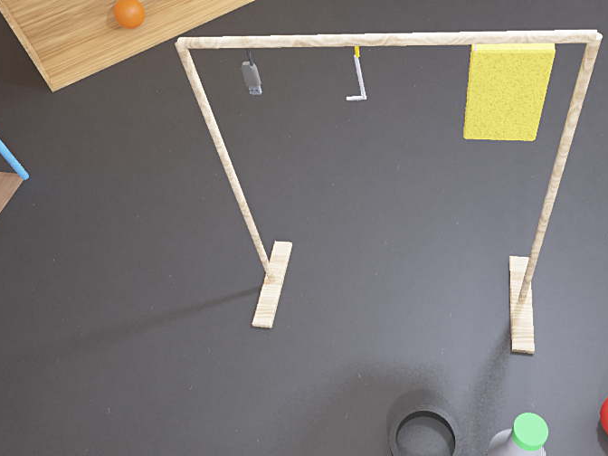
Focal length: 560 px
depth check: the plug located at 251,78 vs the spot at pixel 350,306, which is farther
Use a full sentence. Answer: Of the plug located at 251,78 and the spot at pixel 350,306, the one sitting further away is the spot at pixel 350,306.
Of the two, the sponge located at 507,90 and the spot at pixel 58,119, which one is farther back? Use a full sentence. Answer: Of the pair the sponge located at 507,90 and the spot at pixel 58,119, the one farther out is the spot at pixel 58,119.
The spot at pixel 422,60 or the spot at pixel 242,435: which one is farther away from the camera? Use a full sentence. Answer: Comparing the spot at pixel 422,60 with the spot at pixel 242,435, the object at greater depth is the spot at pixel 422,60.
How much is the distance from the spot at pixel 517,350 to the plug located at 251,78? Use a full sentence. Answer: The estimated distance from the plug located at 251,78 to the spot at pixel 517,350 is 52.7 centimeters.
